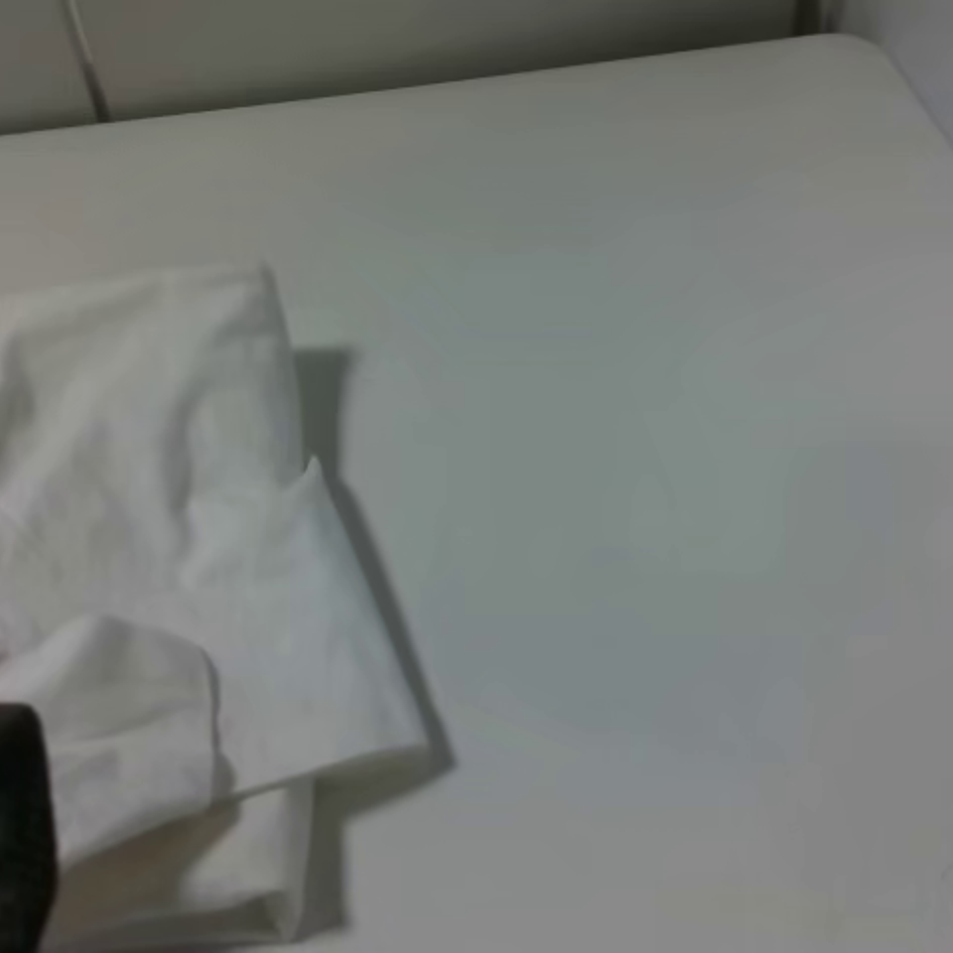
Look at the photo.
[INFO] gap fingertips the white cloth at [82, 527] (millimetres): 369
